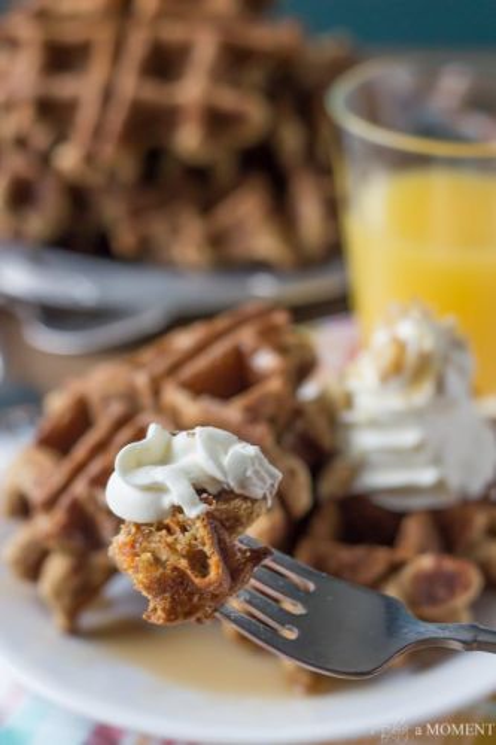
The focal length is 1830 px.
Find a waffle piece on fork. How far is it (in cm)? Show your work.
Position in the image: (191, 558)
Edges: (134, 586), (265, 508)
Apparent size = √((265 - 134)² + (586 - 508)²) = 152 px
Actual size ≈ 3.3 cm
Distance from the camera = focal length × actual size / apparent size = 1830 × 3.3 / 152 = 39.7 cm
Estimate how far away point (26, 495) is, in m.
0.609
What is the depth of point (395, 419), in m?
0.593
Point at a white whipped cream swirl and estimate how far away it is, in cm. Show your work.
Position in the image: (185, 473)
Edges: (107, 484), (268, 462)
Apparent size = √((268 - 107)² + (484 - 462)²) = 162 px
Actual size ≈ 3.5 cm
Distance from the camera = focal length × actual size / apparent size = 1830 × 3.5 / 162 = 39.5 cm
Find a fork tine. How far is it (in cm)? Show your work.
Position in the image: (256, 631)
Edges: (219, 610), (292, 653)
Apparent size = √((292 - 219)² + (653 - 610)²) = 85 px
Actual size ≈ 2.1 cm
Distance from the camera = focal length × actual size / apparent size = 1830 × 2.1 / 85 = 45.2 cm
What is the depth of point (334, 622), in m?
0.449
